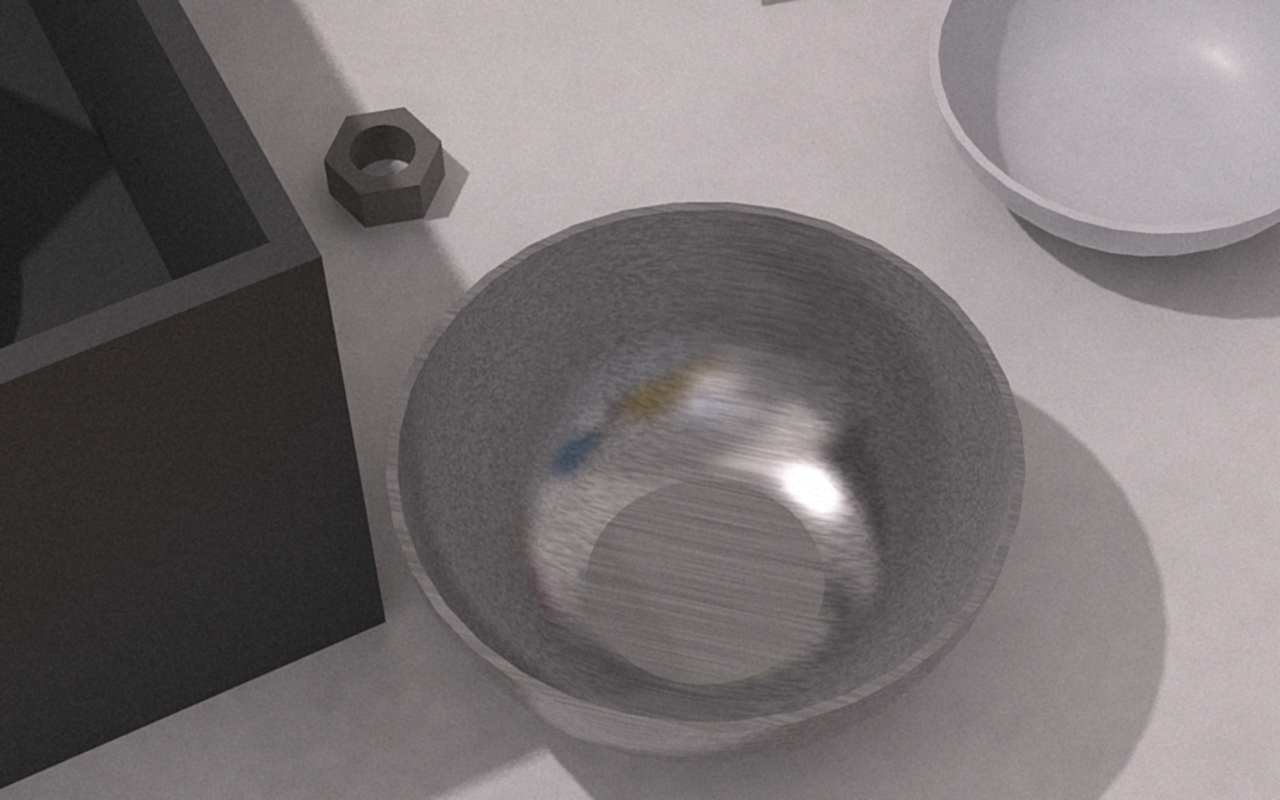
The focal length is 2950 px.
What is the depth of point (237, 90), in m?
0.955
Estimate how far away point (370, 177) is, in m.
0.911
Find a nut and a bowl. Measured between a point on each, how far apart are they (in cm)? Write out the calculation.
Nut: pixel (376, 145), depth ~ 93.0 cm
Bowl: pixel (705, 479), depth ~ 86.0 cm
Difference in the image plane ~ 14.5 cm
Depth difference = 93.0 - 86.0 = 7.0 cm
Total distance = sqrt(difference in the image plane**2 + depth difference**2) = sqrt(14.5**2 + 7.0**2) = 16.1 cm
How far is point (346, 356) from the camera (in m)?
0.893
